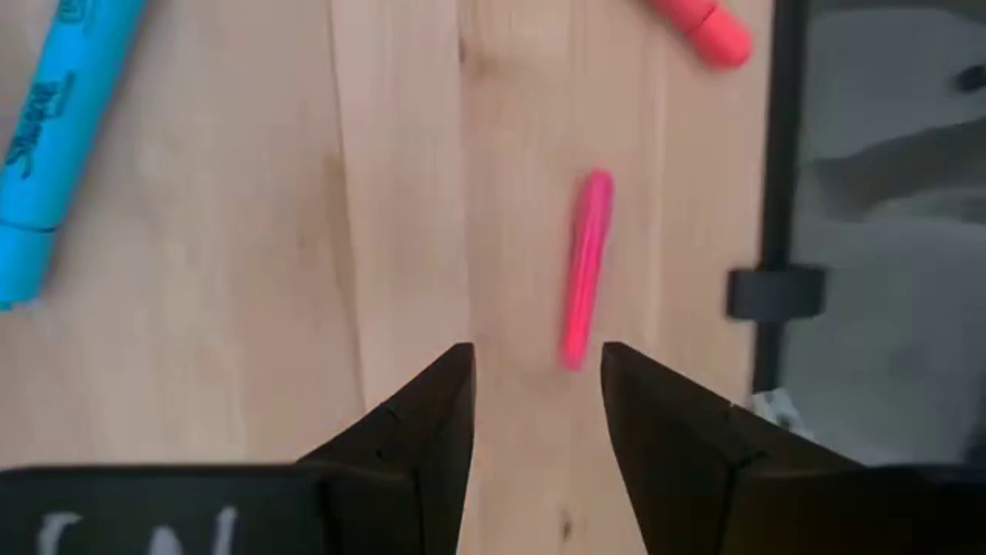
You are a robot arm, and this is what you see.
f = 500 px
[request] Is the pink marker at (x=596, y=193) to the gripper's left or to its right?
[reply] Right.
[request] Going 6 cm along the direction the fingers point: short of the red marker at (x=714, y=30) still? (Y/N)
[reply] Y.
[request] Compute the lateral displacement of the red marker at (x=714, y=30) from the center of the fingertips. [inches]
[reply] Right: 3.2 in.
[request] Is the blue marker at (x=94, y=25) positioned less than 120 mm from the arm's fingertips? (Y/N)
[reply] N.
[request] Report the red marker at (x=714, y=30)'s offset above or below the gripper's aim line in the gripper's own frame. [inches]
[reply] Up: 3.3 in.
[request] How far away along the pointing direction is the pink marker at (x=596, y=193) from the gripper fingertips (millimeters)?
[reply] Approximately 121 mm.
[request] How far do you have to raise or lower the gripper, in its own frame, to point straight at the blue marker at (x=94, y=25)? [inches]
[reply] Up: 3.0 in.
